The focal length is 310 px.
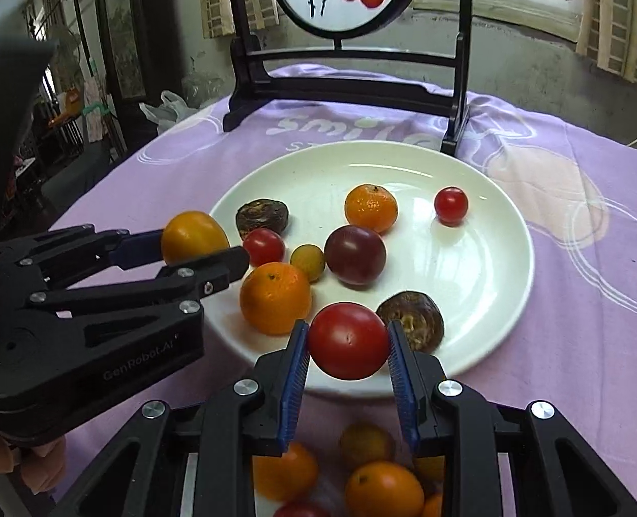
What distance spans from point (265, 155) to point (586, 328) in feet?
1.23

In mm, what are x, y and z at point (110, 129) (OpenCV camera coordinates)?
(-1241, -731, 1427)

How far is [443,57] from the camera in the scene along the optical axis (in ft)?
0.96

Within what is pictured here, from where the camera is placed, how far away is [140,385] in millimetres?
76

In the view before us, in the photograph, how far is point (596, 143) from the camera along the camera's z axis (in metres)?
0.30

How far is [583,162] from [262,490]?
0.46m

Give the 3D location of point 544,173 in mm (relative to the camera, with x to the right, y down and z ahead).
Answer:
(248, -94, 273)

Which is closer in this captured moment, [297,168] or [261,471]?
[261,471]

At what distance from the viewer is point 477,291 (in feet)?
0.66

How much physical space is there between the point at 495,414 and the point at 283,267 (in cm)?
14.6

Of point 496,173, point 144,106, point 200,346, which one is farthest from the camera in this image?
point 144,106

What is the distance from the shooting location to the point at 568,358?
0.512ft

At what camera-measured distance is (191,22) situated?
1081 millimetres

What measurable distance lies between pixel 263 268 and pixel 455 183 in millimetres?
190

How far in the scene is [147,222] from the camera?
0.31 metres

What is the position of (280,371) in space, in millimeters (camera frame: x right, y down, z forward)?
(-12, 34, 90)

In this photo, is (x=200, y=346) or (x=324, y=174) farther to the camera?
(x=324, y=174)

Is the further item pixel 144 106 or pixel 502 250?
pixel 144 106

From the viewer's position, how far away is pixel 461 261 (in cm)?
22.2

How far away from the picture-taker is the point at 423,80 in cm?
86.6

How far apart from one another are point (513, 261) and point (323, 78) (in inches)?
14.53

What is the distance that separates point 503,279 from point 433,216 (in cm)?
8.9

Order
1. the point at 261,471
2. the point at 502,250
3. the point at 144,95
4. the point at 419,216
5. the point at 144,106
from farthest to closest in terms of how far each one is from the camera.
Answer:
the point at 144,95
the point at 144,106
the point at 419,216
the point at 502,250
the point at 261,471
